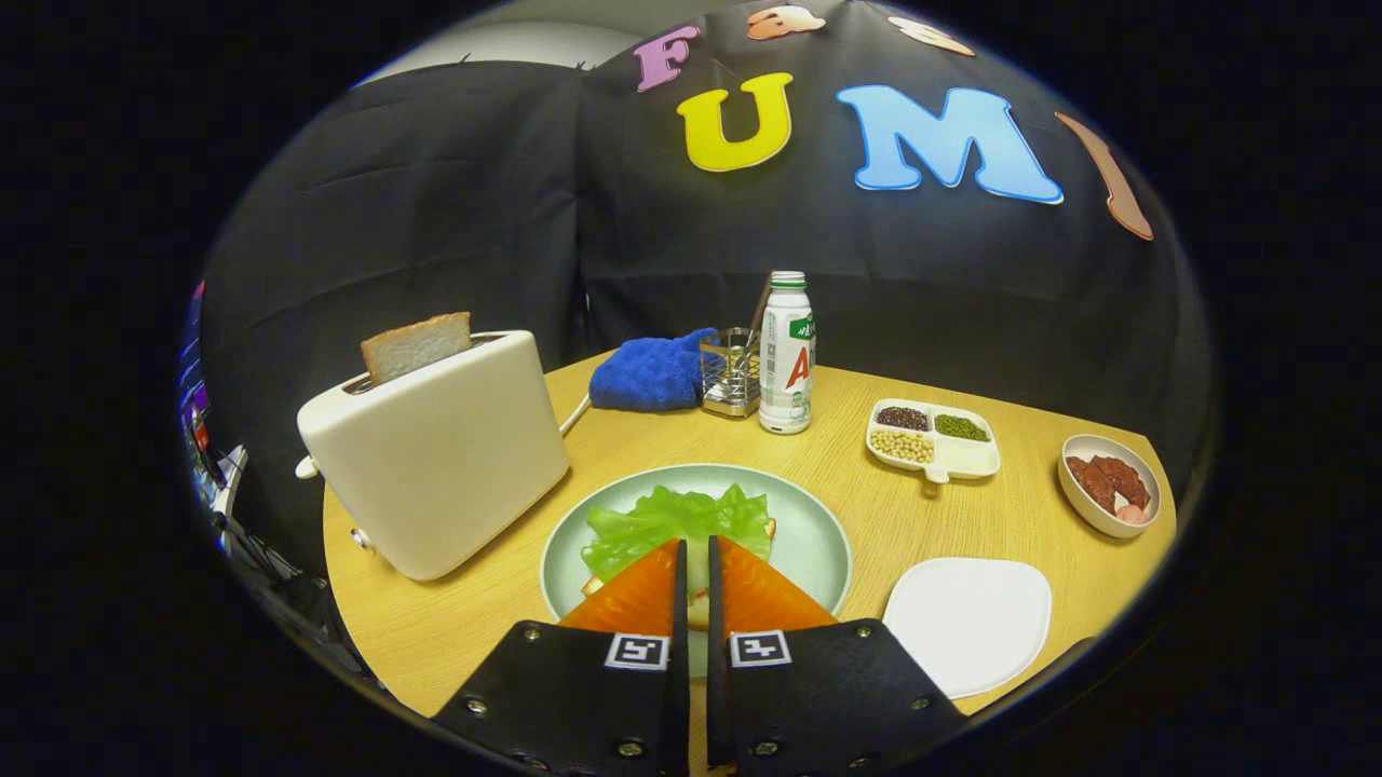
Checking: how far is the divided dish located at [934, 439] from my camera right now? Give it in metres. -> ~0.347 metres
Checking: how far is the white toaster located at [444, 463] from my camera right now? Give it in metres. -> ~0.198 metres
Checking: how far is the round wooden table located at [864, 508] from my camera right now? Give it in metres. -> ~0.285 metres
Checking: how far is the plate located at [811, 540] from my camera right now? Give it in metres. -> ~0.241 metres
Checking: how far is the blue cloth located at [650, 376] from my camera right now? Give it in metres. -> ~0.510 metres
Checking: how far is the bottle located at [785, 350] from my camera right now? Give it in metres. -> ~0.375 metres
